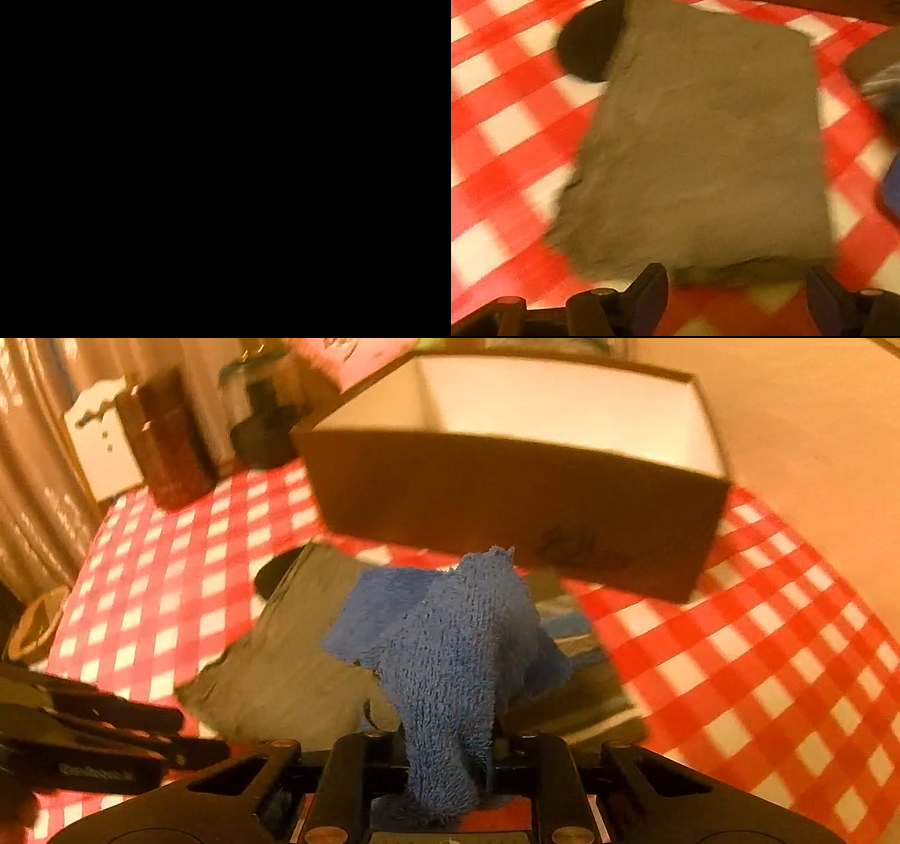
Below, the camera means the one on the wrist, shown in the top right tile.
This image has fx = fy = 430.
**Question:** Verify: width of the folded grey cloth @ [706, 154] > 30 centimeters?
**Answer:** no

